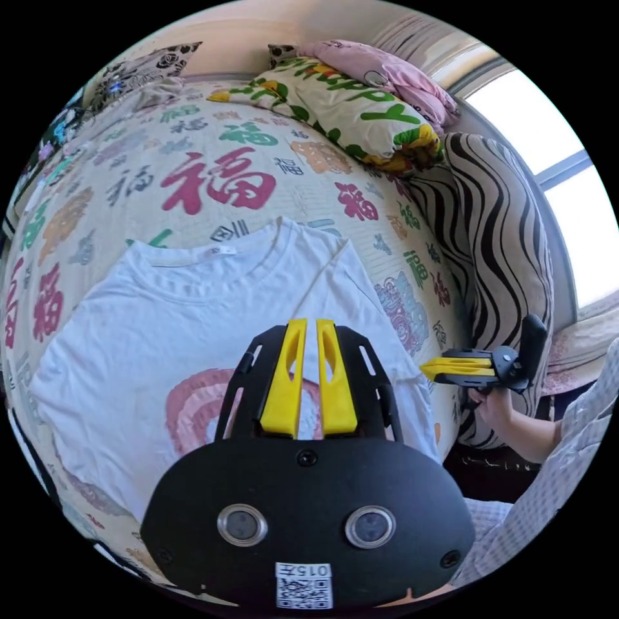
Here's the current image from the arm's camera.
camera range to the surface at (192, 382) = 7.2in
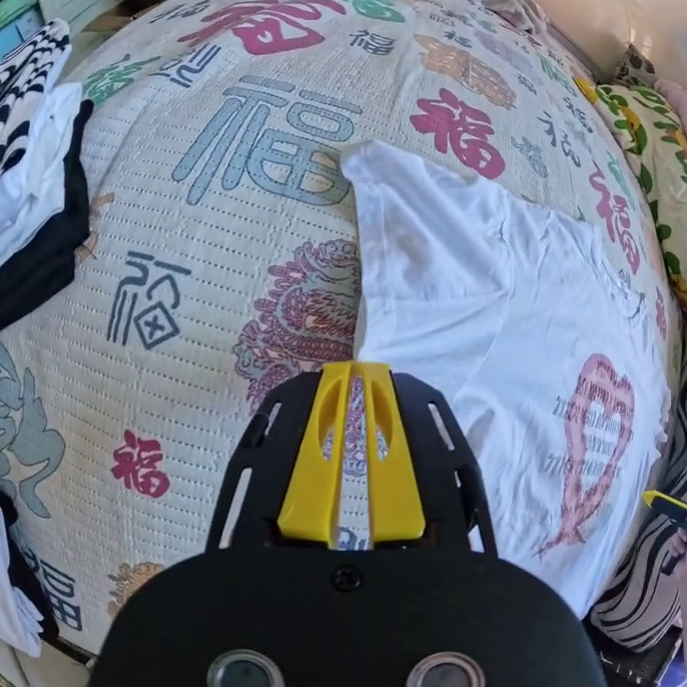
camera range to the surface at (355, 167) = 9.1in
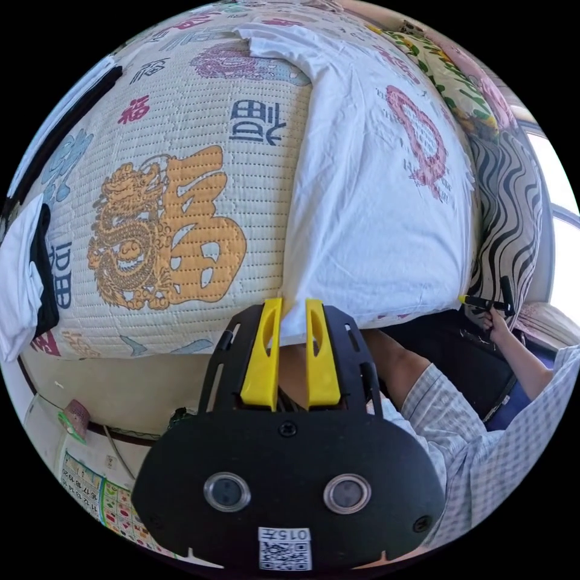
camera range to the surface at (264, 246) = 6.4in
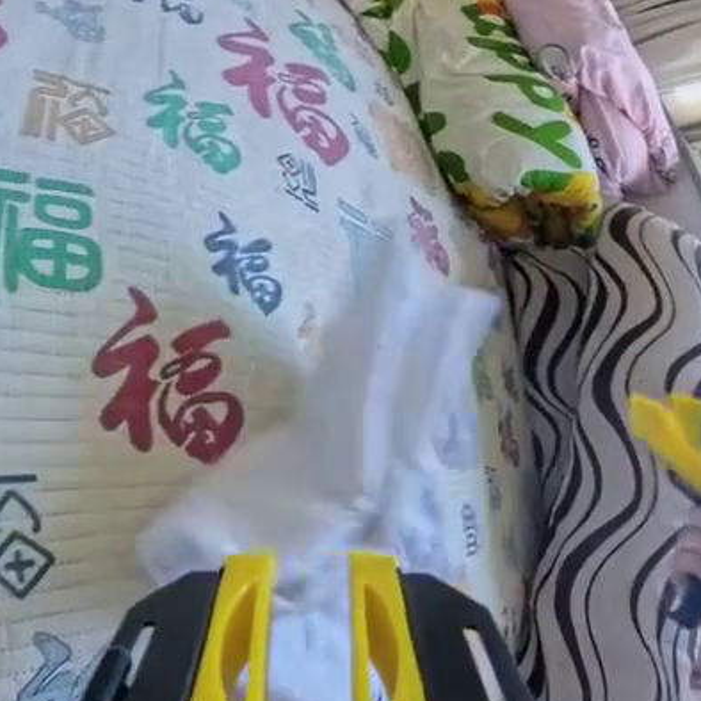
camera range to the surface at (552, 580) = 28.7in
